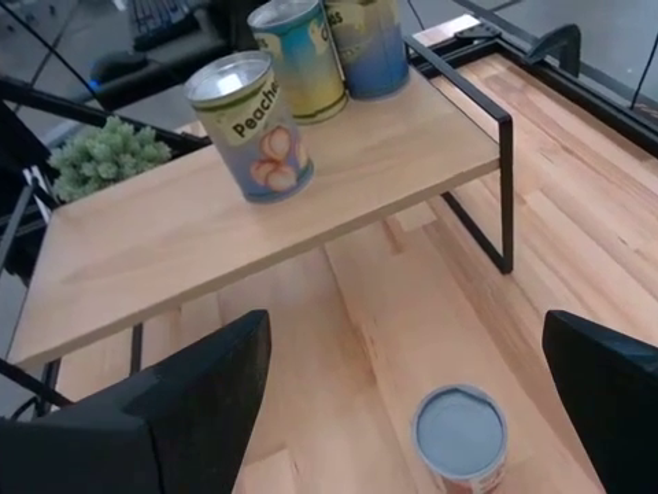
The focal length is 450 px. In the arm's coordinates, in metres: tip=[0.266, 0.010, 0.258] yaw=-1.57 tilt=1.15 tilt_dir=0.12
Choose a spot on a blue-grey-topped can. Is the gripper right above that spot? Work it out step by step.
Blue-grey-topped can: at (459, 432)
Where the gripper would land: below the picture
Error right in the picture ≈ -0.005 m
Error up in the picture ≈ 0.061 m
Picture right, in the arm's axes = (cos(yaw), sin(yaw)) = (cos(-1.57), sin(-1.57)) = (0.001, -1.000)
Picture up, in the arm's axes = (-sin(yaw), cos(yaw)) = (1.000, 0.001)
Move = error right × picture right + error up × picture up = -0.005 × (0.001, -1.000) + 0.061 × (1.000, 0.001) = (0.061, 0.005) m
Target = tip + move = (0.266, 0.010) + (0.061, 0.005) = (0.327, 0.015) m
Distance to move = √(0.061² + 0.005²) = 0.061 m
Lined up (within 0.02 m)? 0.061 ≥ 0.02, so no
